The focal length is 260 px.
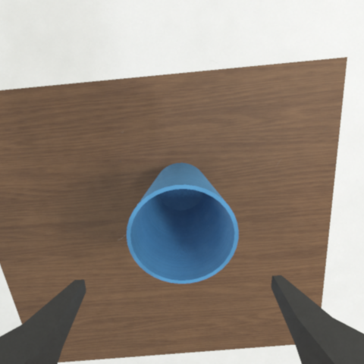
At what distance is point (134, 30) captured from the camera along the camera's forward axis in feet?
0.830

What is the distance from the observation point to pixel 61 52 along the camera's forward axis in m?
0.258

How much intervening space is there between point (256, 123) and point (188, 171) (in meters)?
0.100

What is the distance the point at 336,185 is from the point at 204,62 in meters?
0.204

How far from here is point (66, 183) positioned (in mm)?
301

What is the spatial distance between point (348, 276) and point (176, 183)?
0.984ft

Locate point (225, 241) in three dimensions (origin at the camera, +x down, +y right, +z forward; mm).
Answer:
(49, 36, 218)

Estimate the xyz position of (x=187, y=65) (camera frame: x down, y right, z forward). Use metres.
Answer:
(-0.116, 0.006, 0.264)

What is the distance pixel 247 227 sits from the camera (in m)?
0.322

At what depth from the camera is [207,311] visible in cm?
36.3

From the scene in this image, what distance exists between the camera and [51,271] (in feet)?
1.112

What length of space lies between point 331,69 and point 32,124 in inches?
12.34

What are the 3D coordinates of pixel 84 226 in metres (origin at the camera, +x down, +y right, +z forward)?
(0.054, -0.118, 0.319)

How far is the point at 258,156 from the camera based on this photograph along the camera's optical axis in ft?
0.965

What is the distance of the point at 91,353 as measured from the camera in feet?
1.265

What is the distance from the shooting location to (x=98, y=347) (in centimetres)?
38.2
